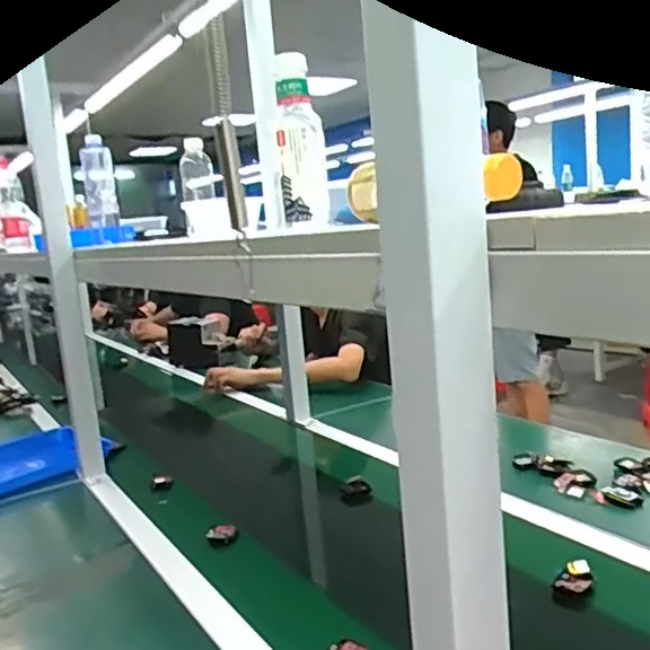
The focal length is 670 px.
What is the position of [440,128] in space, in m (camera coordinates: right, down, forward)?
(0.055, -0.093, 0.317)

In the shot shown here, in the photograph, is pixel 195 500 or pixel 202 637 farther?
pixel 195 500

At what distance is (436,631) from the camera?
36.7 cm

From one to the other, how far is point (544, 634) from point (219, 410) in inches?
44.78

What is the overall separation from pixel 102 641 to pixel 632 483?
727 mm

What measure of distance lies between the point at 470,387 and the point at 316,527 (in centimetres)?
124.7

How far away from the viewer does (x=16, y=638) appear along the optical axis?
768 millimetres

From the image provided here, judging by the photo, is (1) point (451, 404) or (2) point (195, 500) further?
(2) point (195, 500)

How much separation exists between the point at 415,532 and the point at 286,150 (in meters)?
0.519

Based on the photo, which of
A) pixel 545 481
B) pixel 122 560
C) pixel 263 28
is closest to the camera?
pixel 122 560

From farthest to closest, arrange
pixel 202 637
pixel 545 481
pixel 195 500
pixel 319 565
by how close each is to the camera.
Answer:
pixel 319 565
pixel 195 500
pixel 545 481
pixel 202 637

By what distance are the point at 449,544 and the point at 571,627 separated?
479mm

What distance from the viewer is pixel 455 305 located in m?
0.333

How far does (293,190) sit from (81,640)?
1.752ft

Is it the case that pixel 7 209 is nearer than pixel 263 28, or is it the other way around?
pixel 263 28

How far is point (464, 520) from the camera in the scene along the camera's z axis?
35.0 centimetres

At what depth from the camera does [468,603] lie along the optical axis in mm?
357

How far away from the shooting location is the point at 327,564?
1529 millimetres

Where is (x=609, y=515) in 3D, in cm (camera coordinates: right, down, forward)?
(38.4, 25.6, 90.4)

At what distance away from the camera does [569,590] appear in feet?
2.426

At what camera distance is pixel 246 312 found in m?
2.580

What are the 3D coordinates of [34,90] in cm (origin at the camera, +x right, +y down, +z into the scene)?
(-48.1, -38.8, 111.0)

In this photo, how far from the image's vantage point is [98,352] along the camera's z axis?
2.733 metres
